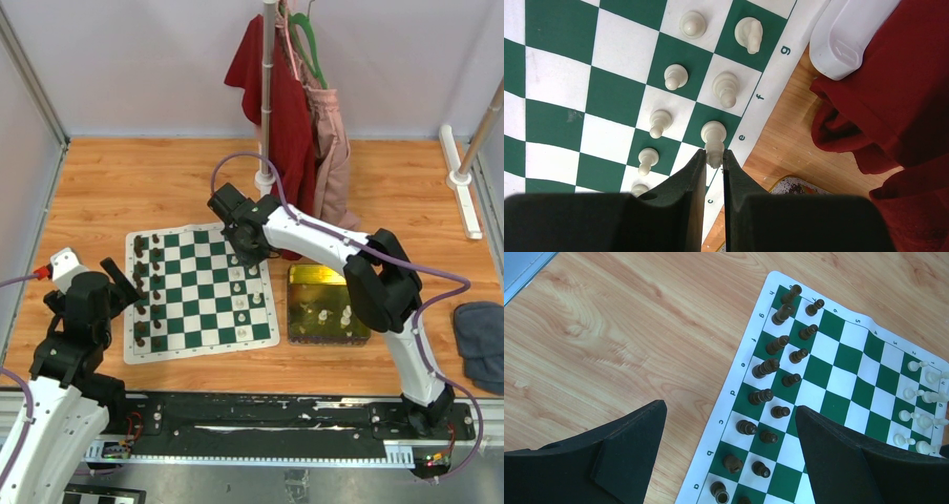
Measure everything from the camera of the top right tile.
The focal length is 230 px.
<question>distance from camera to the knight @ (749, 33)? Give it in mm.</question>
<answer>130 mm</answer>
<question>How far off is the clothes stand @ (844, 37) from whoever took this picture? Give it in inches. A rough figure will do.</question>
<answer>5 in</answer>
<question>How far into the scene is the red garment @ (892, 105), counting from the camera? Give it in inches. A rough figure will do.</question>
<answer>5 in</answer>
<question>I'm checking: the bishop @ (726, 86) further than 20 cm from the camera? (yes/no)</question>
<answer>no</answer>
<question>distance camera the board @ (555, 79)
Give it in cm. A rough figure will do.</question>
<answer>15 cm</answer>
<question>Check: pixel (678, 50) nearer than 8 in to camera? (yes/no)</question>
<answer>yes</answer>
